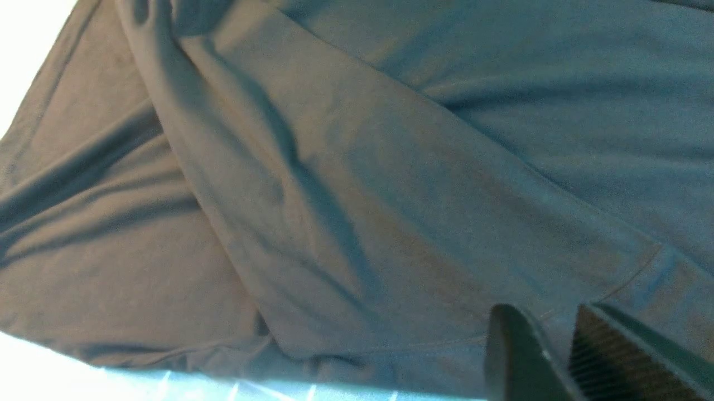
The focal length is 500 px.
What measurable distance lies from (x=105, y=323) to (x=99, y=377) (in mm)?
37

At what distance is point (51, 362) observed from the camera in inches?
14.63

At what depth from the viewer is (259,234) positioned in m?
0.37

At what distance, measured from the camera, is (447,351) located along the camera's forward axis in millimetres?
306

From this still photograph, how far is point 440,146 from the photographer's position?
35.9 cm

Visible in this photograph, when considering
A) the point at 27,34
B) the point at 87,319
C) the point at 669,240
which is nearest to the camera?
the point at 669,240

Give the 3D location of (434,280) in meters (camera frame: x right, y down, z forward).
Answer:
(0.043, 0.045, 0.324)

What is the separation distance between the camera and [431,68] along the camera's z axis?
1.261 feet

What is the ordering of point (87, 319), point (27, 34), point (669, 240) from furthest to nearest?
point (27, 34) → point (87, 319) → point (669, 240)

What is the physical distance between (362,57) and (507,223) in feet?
0.58

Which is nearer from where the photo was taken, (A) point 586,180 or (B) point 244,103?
(A) point 586,180

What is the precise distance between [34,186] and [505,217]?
385 millimetres

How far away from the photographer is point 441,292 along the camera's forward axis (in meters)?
0.32

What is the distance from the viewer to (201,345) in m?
0.34

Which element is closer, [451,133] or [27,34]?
[451,133]

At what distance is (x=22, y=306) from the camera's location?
0.39m

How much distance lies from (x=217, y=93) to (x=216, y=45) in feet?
0.17

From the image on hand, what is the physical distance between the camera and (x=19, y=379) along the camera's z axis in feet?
1.22

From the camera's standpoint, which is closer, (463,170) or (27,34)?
(463,170)

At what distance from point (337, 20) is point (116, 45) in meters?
0.23

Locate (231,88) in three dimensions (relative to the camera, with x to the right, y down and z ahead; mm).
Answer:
(-111, -100, 417)

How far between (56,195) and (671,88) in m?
0.48

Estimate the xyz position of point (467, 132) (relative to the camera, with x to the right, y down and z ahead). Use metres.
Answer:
(0.070, -0.055, 0.357)
